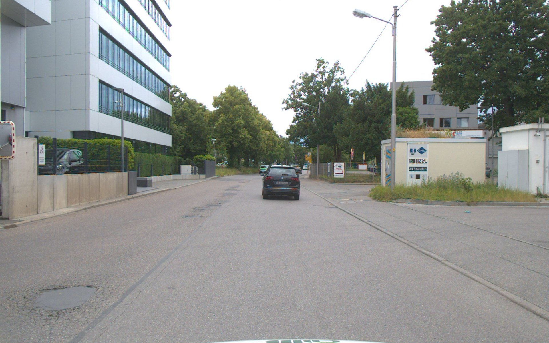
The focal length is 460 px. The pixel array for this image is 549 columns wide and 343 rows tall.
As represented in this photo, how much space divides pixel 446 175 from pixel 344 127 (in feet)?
77.5

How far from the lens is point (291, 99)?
203ft

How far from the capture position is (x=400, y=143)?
2429cm

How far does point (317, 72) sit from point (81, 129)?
35.6 m

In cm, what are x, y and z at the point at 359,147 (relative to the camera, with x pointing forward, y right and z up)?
(4147, 721, 180)

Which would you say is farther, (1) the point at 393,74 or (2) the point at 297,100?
(2) the point at 297,100

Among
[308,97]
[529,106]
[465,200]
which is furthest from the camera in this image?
[308,97]

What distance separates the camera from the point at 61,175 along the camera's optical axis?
583 inches

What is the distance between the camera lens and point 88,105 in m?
30.6

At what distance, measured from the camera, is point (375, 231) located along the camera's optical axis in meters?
12.0

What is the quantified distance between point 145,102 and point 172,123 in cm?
2404

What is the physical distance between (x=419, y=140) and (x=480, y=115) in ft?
31.3

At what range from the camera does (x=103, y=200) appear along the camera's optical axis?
18.6 m

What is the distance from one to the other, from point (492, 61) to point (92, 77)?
1018 inches

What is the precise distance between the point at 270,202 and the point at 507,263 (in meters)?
13.6

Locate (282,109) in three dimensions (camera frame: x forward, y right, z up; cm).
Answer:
(6305, 42, 774)

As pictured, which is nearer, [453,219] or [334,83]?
[453,219]

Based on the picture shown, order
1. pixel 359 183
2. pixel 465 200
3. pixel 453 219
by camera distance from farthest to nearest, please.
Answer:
pixel 359 183
pixel 465 200
pixel 453 219

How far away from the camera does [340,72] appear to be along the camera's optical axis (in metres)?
62.1

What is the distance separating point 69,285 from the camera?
5965 mm

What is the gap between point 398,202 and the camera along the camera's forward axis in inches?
758

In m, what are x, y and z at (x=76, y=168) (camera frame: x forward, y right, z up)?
(16.15, -7.07, 0.00)

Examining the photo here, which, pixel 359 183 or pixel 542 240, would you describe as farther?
pixel 359 183
